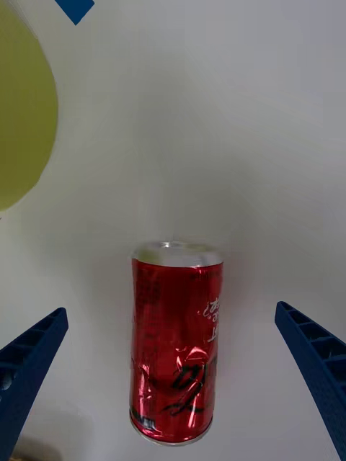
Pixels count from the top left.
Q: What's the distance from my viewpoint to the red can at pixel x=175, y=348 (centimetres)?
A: The camera is 14.6 cm from the red can at pixel x=175, y=348.
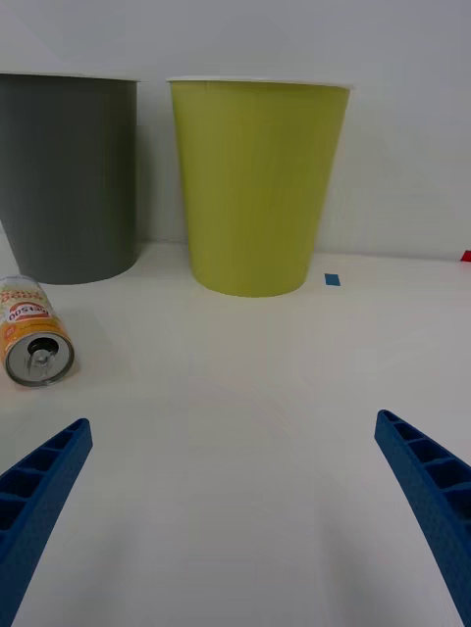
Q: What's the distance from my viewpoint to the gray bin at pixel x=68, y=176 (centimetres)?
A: The camera is 41.3 cm from the gray bin at pixel x=68, y=176.
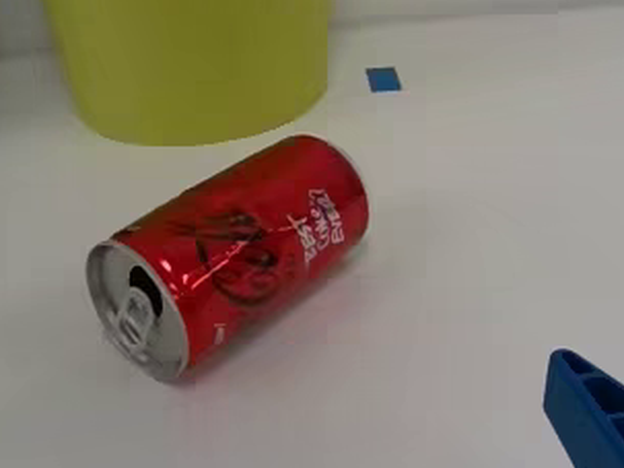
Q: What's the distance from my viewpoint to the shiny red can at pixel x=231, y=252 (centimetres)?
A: The camera is 27.4 cm from the shiny red can at pixel x=231, y=252.
